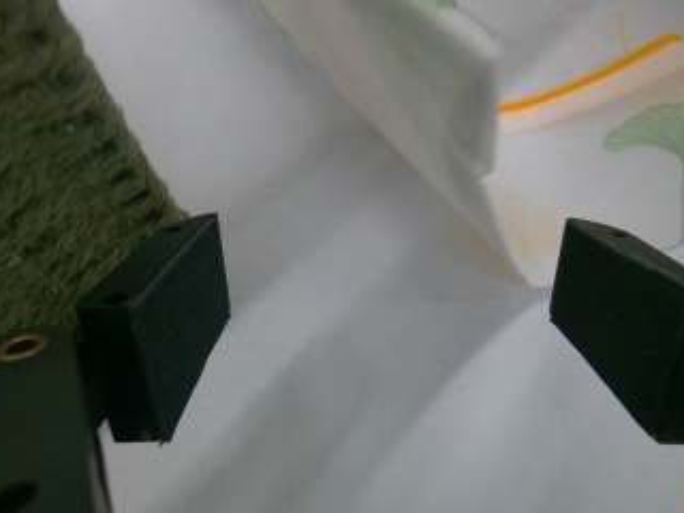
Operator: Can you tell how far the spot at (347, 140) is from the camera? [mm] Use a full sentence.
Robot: The spot at (347, 140) sits 187 mm from the camera.
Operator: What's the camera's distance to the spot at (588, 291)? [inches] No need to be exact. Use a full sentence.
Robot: The spot at (588, 291) has a depth from the camera of 4 in.
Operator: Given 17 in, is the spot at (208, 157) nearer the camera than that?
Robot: yes
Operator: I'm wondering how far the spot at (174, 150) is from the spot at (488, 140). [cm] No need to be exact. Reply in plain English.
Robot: Straight-line distance, the spot at (488, 140) to the spot at (174, 150): 13 cm.
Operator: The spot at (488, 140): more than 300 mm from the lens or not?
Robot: no
